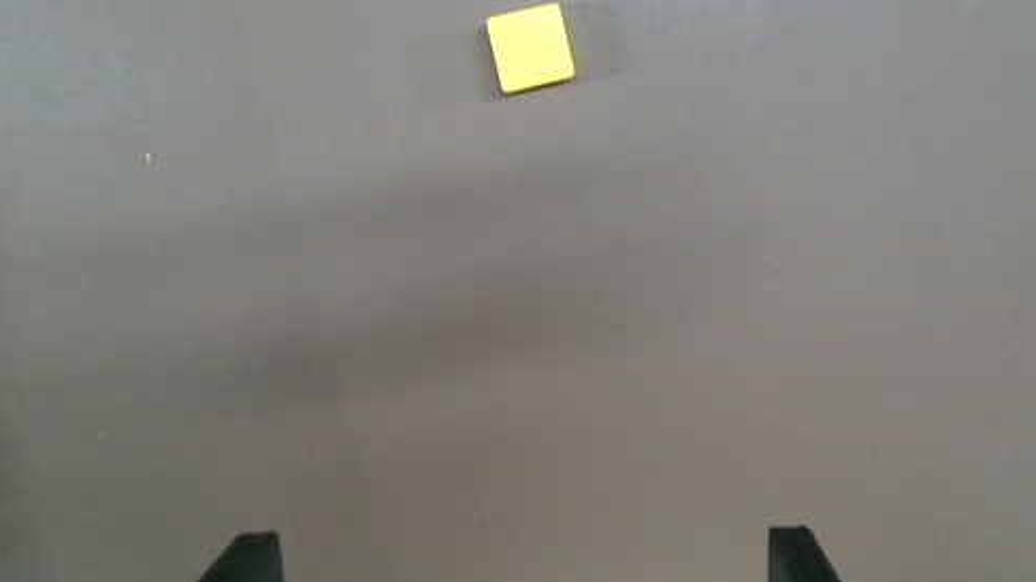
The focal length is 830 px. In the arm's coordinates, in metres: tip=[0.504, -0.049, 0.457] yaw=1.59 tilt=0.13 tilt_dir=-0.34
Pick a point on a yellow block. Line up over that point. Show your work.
Yellow block: at (529, 45)
Spot straight below the gripper: (587, 177)
Gap right in the picture ≈ -0.036 m
Gap up in the picture ≈ 0.097 m
Picture right, in the arm's axes = (cos(yaw), sin(yaw)) = (cos(1.59), sin(1.59)) = (-0.019, 1.000)
Picture up, in the arm's axes = (-sin(yaw), cos(yaw)) = (-1.000, -0.019)
Move = gap right × picture right + gap up × picture up = -0.036 × (-0.019, 1.000) + 0.097 × (-1.000, -0.019) = (-0.096, -0.038) m
New position = tip + move = (0.504, -0.049) + (-0.096, -0.038) = (0.408, -0.087) m
Length of the move = √((-0.096)² + (-0.038)²) = 0.103 m
Lined up before moving (within 0.02 m)? 0.103 ≥ 0.02, so no
